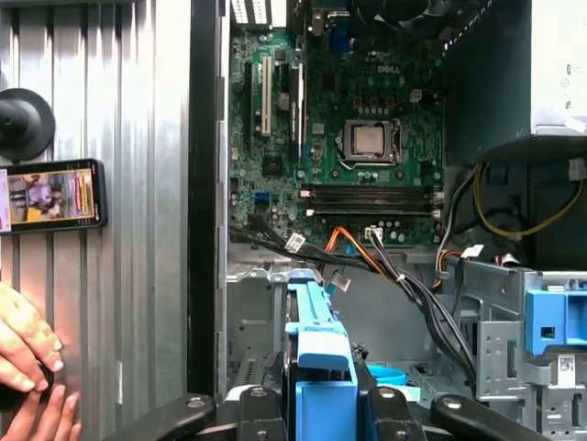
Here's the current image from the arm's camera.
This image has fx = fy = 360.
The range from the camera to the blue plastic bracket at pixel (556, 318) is 264 millimeters.
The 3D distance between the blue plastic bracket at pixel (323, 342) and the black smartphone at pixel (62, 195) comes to 398 millimeters.
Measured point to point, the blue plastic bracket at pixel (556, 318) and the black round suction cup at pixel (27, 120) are 553 millimeters apart.
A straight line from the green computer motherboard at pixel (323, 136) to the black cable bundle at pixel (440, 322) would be 231 millimeters long.
